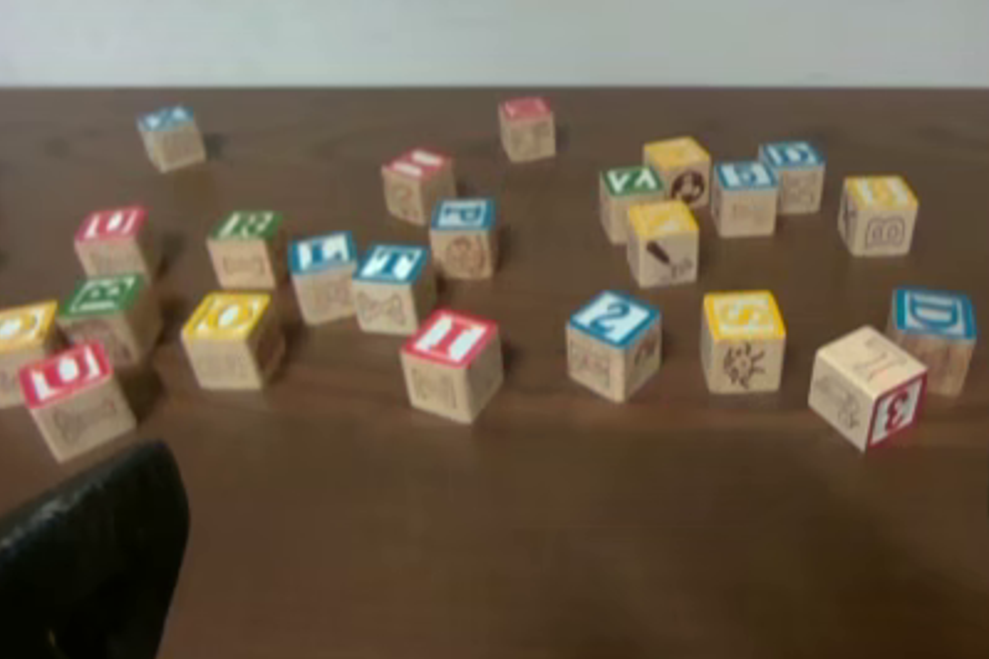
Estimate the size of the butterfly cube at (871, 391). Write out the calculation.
Physical size ~ 4.7 cm
Opposite edges: (818, 351), (913, 423)
Size in the image = sqrt((913 - 818)**2 + (423 - 351)**2) = 119 px
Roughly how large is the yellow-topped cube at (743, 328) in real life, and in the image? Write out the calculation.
Physical size ~ 4.1 cm
Opposite edges: (743, 293), (743, 392)
Size in the image = 392 - 293 = 99 px
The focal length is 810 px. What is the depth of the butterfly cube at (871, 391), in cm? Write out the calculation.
Depth = focal length * physical size / size in the image = 810 * 4.7 / 119 = 32.0 cm
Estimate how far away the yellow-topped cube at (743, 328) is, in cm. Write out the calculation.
Depth = focal length * physical size / size in the image = 810 * 4.1 / 99 = 33.5 cm
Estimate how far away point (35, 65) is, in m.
0.658
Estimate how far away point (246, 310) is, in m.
0.346
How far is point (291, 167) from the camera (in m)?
0.525
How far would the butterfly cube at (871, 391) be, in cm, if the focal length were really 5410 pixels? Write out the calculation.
Depth = focal length * physical size / size in the image = 5410 * 4.7 / 119 = 213.7 cm
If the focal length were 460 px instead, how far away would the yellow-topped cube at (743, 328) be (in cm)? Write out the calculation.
Depth = focal length * physical size / size in the image = 460 * 4.1 / 99 = 19.1 cm
